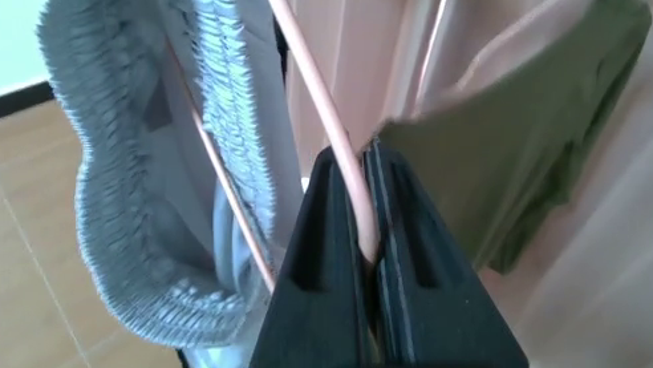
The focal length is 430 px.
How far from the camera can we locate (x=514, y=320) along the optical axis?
97.7 cm

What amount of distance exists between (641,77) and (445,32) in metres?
0.266

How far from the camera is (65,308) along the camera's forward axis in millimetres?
1162

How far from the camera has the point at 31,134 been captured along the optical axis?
1544 mm

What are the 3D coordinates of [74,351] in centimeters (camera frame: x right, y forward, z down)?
(-63.7, 109.4, 42.2)

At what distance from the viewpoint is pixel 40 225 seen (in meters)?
1.318

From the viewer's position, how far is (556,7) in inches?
20.39

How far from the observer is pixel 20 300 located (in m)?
1.173

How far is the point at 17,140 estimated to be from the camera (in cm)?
152.5

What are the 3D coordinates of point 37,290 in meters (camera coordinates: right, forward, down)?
(-0.799, 1.192, 0.293)

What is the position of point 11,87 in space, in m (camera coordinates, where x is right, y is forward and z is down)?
(-1.214, 1.635, -0.373)

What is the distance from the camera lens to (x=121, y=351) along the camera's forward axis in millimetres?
1096

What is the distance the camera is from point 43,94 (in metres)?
1.667

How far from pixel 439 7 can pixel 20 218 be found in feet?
4.491
